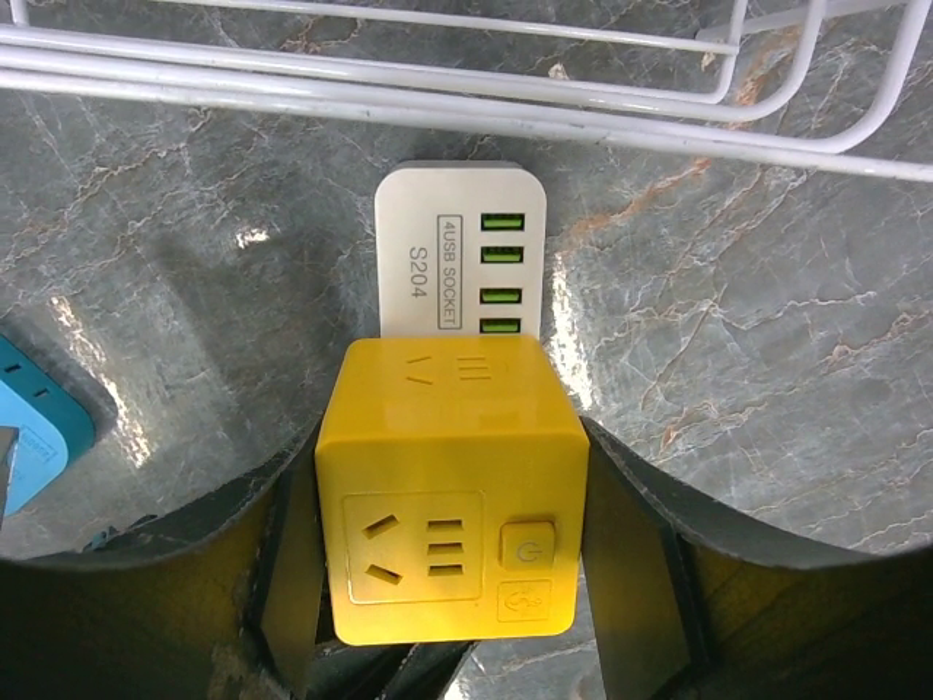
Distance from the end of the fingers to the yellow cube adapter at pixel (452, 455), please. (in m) ~0.029 metres
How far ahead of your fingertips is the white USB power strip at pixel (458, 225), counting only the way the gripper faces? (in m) ~0.052 metres
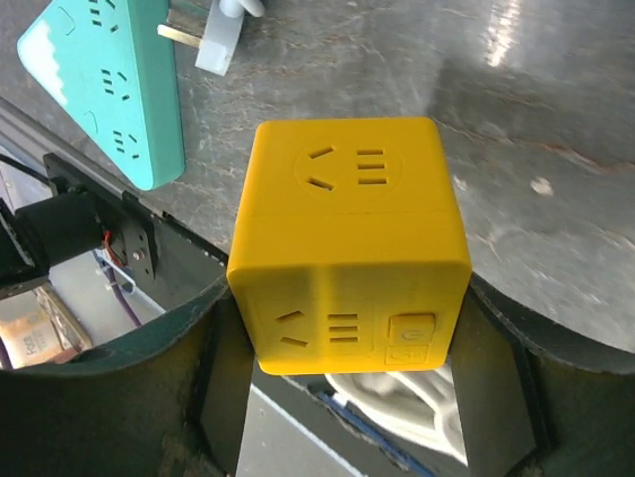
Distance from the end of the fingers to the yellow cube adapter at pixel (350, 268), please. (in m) ~0.046 metres
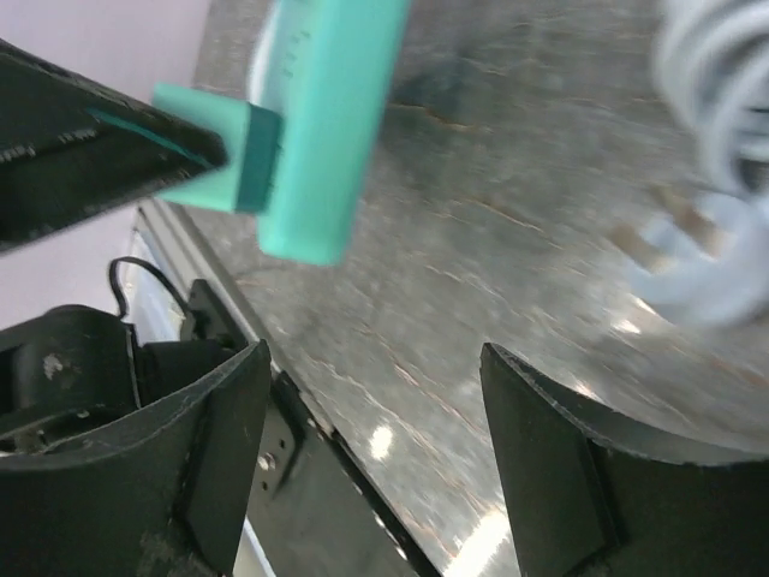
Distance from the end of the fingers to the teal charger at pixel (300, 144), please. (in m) ~0.080 metres
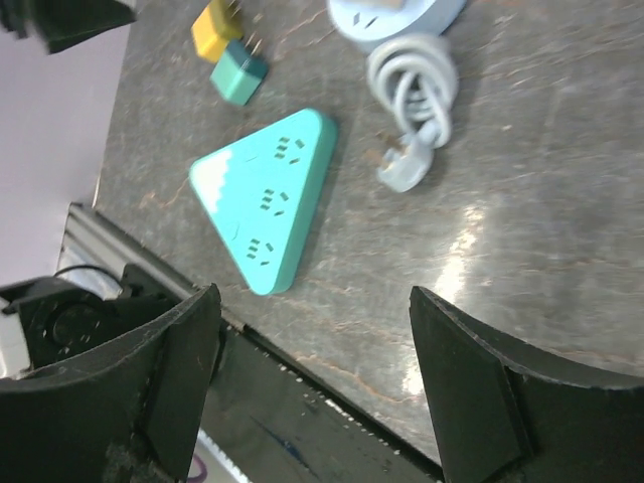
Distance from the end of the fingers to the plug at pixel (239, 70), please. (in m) ~0.275 metres
